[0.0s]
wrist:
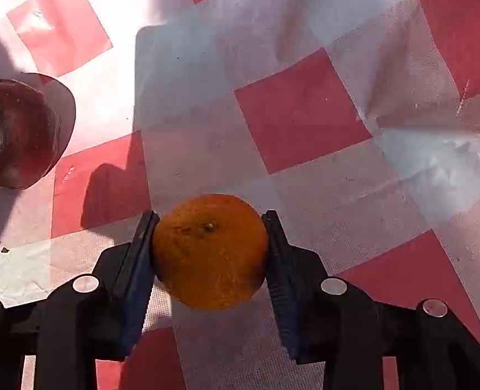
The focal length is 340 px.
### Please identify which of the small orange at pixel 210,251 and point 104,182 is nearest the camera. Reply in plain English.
The nearer to the camera, of the small orange at pixel 210,251 and point 104,182, is the small orange at pixel 210,251.

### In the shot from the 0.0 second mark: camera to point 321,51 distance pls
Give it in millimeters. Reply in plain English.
Point 321,51 lies at roughly 159 mm from the camera.

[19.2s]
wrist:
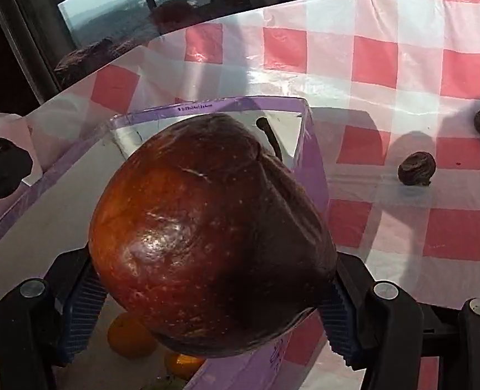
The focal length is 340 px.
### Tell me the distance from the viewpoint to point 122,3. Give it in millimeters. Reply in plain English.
In this image, the depth of point 122,3 is roughly 537 mm.

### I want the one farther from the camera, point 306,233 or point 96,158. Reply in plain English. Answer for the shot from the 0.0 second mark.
Of point 306,233 and point 96,158, the one sitting further away is point 96,158.

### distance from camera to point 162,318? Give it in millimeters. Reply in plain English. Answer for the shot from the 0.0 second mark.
Relative to the camera, point 162,318 sits at a depth of 127 mm.

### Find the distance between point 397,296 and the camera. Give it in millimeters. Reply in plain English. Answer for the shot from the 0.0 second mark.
The depth of point 397,296 is 119 mm.

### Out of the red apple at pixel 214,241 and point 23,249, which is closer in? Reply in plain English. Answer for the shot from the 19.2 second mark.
When the red apple at pixel 214,241 and point 23,249 are compared by distance to the camera, the closer is the red apple at pixel 214,241.

